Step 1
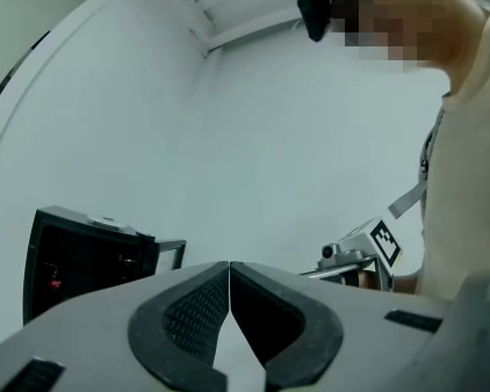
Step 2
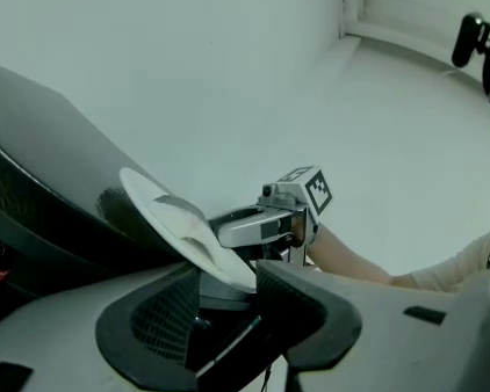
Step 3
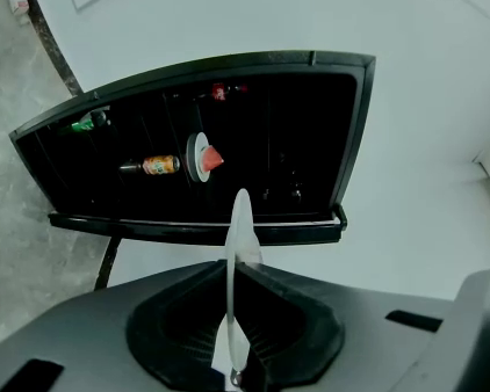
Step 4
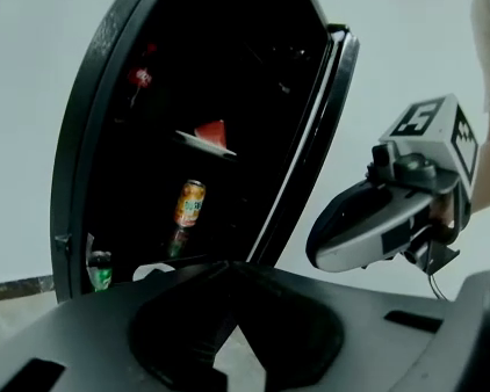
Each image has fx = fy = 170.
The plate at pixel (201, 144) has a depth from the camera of 12.9 inches.
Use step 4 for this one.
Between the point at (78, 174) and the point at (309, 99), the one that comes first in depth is the point at (78, 174).
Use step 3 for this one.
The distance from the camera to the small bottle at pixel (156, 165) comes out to 20.5 inches.
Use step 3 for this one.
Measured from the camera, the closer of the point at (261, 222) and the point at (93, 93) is the point at (93, 93).
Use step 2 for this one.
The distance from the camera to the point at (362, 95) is 31.4 inches.
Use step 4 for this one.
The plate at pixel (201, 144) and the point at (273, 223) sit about 9.0 inches from each other.
